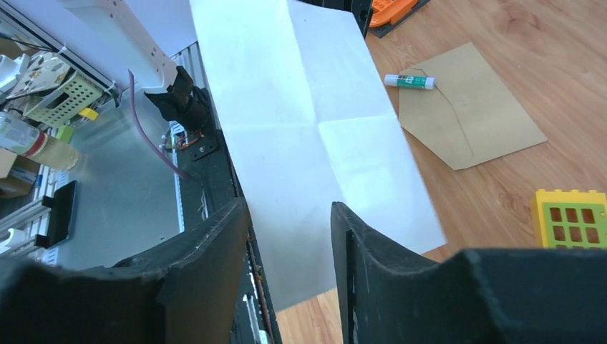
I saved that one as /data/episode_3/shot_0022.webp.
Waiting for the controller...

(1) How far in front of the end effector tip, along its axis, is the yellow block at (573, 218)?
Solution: Around 10 cm.
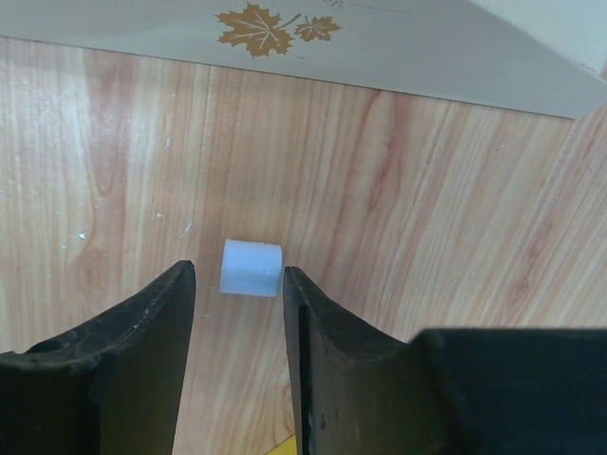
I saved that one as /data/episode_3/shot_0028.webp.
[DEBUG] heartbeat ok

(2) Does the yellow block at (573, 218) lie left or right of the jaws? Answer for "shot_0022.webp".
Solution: Right.
